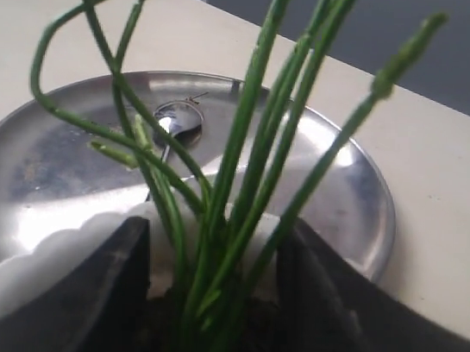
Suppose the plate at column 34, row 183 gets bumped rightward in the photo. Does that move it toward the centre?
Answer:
Yes.
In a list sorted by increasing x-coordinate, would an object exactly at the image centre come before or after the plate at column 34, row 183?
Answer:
After.
